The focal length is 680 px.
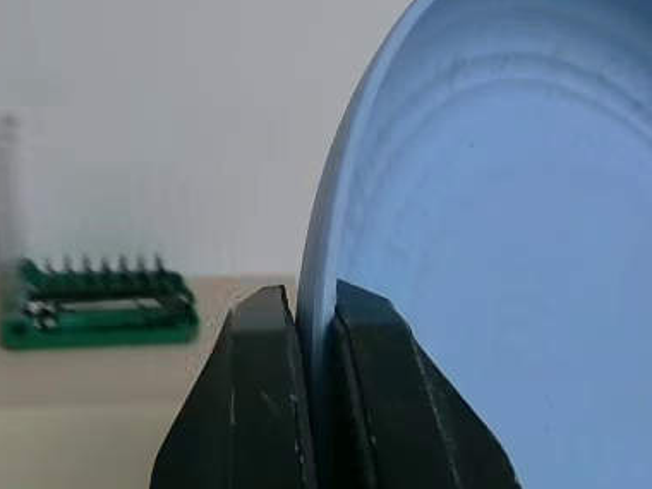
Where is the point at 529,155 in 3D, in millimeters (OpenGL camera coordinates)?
(46, 20, -163)

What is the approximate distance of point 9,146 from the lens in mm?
522

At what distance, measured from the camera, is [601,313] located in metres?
0.165

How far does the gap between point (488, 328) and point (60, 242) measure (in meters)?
0.525

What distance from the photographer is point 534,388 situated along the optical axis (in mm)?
144

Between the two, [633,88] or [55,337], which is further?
[55,337]

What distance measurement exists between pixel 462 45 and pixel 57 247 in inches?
20.55

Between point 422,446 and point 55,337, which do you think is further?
point 55,337

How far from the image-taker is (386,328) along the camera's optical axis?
0.261ft

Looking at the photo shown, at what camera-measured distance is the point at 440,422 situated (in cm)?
6.9

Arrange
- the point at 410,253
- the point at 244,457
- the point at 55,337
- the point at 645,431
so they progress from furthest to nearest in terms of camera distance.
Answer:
the point at 55,337, the point at 645,431, the point at 410,253, the point at 244,457

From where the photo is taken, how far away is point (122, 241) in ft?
2.000

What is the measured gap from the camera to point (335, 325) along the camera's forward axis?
81mm

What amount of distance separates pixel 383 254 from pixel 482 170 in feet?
0.122

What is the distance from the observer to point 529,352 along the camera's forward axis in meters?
0.147

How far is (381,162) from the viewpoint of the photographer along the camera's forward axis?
131mm

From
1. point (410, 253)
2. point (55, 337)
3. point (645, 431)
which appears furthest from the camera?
point (55, 337)

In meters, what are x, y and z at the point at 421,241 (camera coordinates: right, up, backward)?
(0.018, 0.001, -0.136)

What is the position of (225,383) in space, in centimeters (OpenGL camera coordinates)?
(-1.1, -1.5, -7.1)

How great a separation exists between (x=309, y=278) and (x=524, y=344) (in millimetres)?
75

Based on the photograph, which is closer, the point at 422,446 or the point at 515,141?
the point at 422,446

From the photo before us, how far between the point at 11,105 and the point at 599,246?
1.634 feet

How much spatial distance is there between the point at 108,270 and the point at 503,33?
48.2 cm
